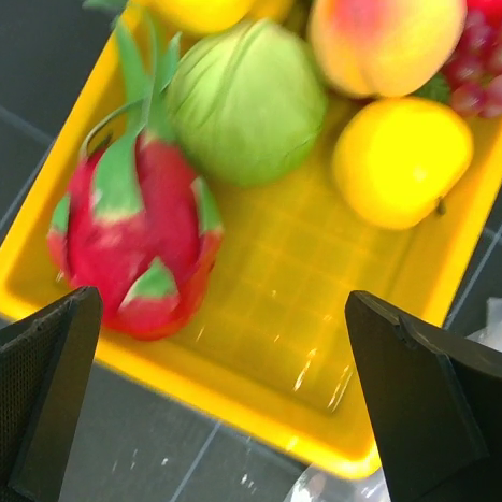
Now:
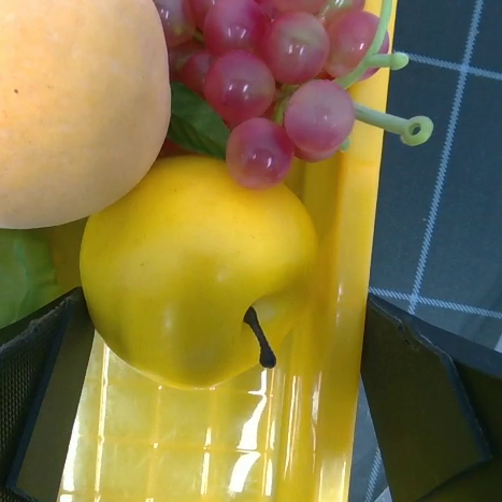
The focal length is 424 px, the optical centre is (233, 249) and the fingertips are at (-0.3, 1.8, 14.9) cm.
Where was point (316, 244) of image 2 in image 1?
[471, 158]
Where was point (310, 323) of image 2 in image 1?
[457, 205]
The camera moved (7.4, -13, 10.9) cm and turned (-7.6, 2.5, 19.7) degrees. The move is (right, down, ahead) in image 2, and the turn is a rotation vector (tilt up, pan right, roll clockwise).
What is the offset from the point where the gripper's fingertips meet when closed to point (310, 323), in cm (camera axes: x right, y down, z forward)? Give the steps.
In image 1: (457, 205)
Lens distortion: small
Without the rotation = (457, 205) rotated by (7.6, -2.5, -19.7) degrees = (404, 78)
Shift in y = 78 − 323 = -245 px
Pixels from centre = 78 − 249 = -171 px
Depth = (focal length × move down − pixels from centre × move ahead) / shift = (424 × (-13) − (-171) × 10.9) / (-245) = (-5512 − (-1863.9)) / (-245) = -3648.1 / (-245) = 14.9 cm
Right of the camera = (x − centre x) × depth / focal length = (310 − 233) × 14.9 / 424 = 2.7 cm
Down from the camera = (y − centre y) × depth / focal length = (323 − 249) × 14.9 / 424 = 2.6 cm
Offset = (right, down, depth) − fingertips = (2.7, 2.6, 14.9) − (-0.3, 1.8, 14.9) = (3.0, 0.8, 0.0) cm
Between the fingers? maybe
